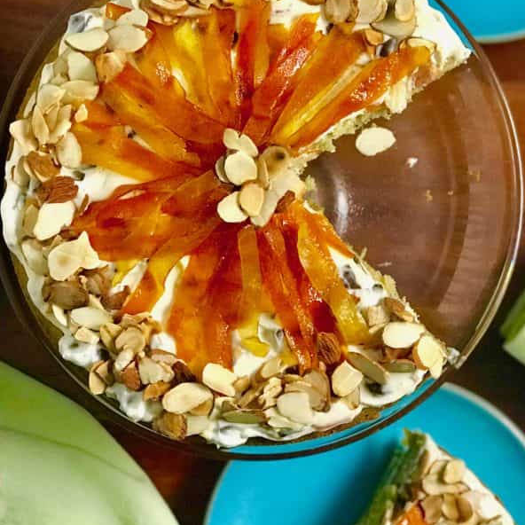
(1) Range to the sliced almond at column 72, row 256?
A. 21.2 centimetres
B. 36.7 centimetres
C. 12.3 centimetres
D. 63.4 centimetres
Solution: D.
